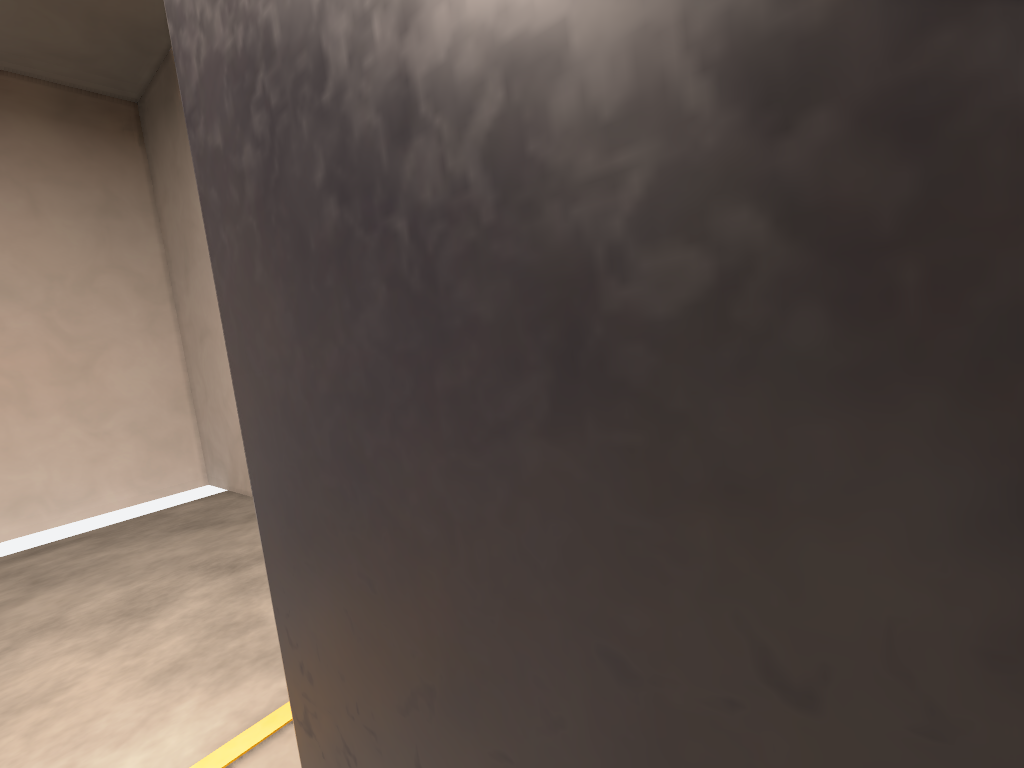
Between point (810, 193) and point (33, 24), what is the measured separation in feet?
17.13

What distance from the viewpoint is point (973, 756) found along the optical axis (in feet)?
0.45

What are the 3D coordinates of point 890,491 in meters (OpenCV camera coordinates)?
(0.113, 0.032, 0.142)

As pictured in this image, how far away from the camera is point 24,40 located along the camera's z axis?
3413 mm

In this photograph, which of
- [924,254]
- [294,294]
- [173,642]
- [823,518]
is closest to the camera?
[924,254]

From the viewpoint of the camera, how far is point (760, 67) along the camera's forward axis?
14.6 cm

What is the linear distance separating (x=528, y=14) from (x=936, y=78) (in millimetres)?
145

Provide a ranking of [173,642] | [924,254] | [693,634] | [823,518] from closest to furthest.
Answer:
[924,254]
[823,518]
[693,634]
[173,642]

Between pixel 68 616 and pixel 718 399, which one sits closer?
pixel 718 399

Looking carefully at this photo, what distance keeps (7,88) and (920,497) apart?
19.320 ft

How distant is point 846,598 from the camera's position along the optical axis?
15.3 cm

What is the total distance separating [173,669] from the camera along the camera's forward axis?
172.3cm

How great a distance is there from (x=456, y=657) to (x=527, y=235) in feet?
0.82

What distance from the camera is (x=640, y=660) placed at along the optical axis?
0.21m

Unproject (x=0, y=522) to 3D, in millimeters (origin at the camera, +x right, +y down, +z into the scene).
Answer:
(-3872, 1048, 3589)

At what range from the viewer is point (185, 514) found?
12.199ft

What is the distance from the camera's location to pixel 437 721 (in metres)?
0.31

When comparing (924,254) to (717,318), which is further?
(717,318)

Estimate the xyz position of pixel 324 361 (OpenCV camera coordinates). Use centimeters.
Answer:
(-13.3, -1.6, 33.7)

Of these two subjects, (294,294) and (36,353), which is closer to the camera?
(294,294)

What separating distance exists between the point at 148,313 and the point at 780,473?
5439 mm

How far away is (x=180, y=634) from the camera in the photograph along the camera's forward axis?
1957mm

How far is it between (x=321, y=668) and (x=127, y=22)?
4816 millimetres
